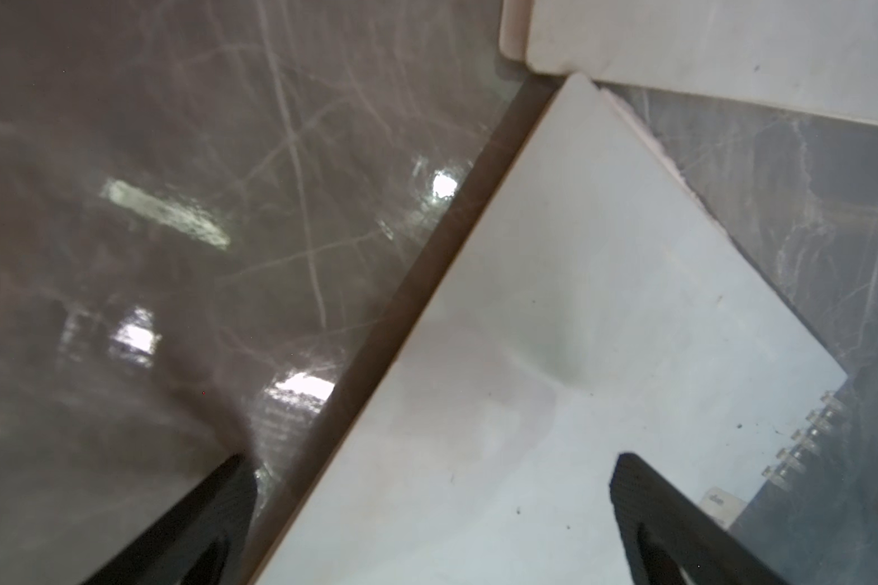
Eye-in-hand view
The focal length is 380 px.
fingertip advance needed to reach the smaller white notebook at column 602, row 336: 1.3 in.
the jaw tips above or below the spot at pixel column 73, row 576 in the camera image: Above.
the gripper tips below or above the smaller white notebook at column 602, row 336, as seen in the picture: Below.
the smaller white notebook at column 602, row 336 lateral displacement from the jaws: Right: 2.0 in.
